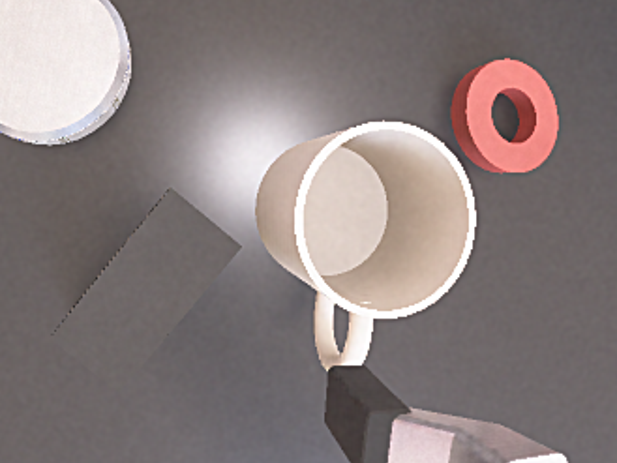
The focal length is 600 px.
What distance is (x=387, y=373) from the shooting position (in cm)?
34.8

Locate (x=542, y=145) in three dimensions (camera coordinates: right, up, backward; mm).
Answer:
(140, 51, -341)

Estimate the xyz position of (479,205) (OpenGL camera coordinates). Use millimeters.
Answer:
(103, 16, -354)

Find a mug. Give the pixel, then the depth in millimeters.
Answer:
[368, 225], 334 millimeters

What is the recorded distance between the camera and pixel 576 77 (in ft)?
1.20

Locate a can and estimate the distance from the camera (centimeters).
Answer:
[45, 60], 25.8 centimeters

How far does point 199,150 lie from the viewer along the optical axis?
0.31 metres

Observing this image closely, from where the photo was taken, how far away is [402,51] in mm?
336

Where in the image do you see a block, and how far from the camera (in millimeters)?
(145, 289), 254 millimeters

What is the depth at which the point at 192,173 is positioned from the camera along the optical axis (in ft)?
1.03

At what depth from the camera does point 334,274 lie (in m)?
0.33

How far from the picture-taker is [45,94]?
0.852ft

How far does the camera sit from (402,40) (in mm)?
336
